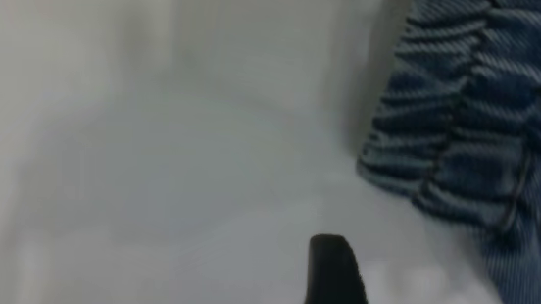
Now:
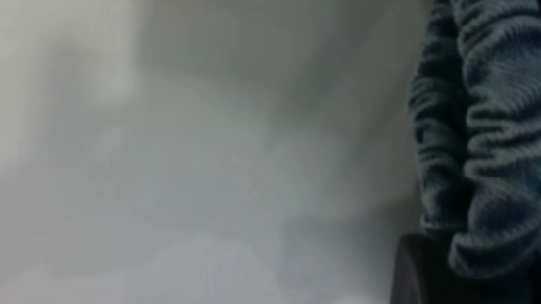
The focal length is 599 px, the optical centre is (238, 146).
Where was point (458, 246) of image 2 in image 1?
on the gripper
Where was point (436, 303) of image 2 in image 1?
on the gripper
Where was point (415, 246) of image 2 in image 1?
on the gripper
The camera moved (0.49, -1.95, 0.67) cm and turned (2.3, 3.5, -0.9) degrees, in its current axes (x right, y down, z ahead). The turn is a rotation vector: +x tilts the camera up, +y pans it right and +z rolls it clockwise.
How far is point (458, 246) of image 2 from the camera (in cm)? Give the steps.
Match in image 1: it moves with the camera, so can't triangulate
Estimated depth ≈ 10.4 cm
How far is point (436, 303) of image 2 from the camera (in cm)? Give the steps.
Match in image 1: it moves with the camera, so can't triangulate
Estimated depth ≈ 9.8 cm
